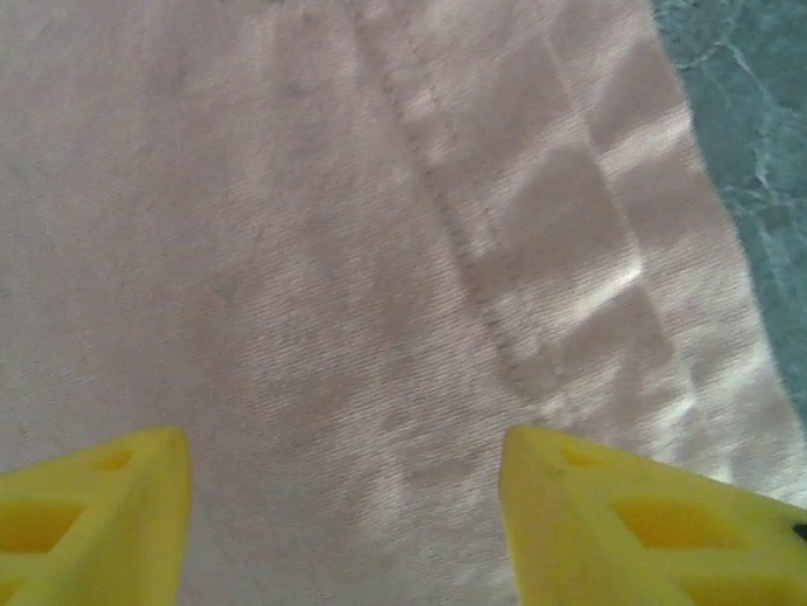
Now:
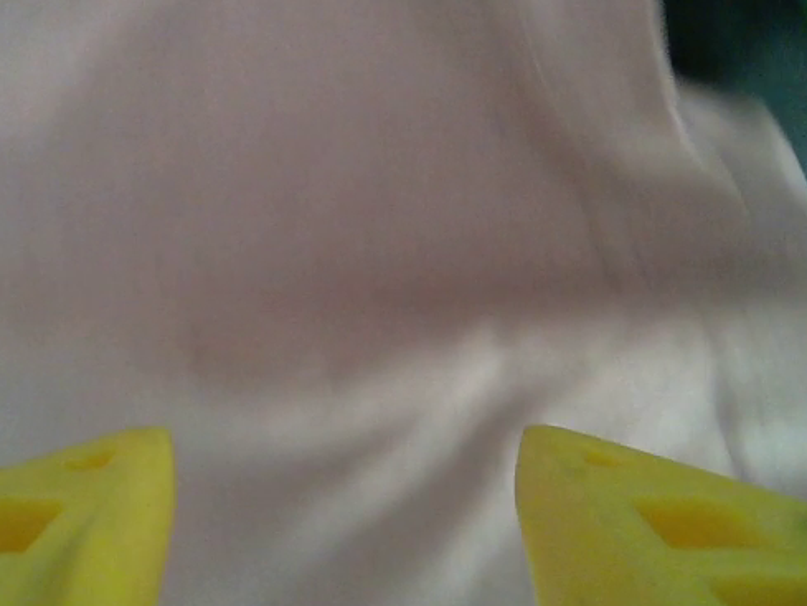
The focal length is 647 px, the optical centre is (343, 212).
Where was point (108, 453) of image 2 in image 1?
on the gripper
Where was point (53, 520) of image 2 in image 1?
on the gripper
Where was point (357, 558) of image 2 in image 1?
out of view
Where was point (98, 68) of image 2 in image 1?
out of view
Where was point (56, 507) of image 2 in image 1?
on the gripper
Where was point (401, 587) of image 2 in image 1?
out of view
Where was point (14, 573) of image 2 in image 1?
on the gripper
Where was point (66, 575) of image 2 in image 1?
on the gripper
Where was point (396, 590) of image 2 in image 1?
out of view
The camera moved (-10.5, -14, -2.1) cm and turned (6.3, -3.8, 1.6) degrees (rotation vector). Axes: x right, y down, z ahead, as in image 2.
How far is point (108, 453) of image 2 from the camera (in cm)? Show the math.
Same point in image 1: it moves with the camera, so can't triangulate
Depth by eye ≈ 8.1 cm
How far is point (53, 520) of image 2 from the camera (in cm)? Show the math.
Same point in image 1: it moves with the camera, so can't triangulate
Depth by eye ≈ 6.5 cm
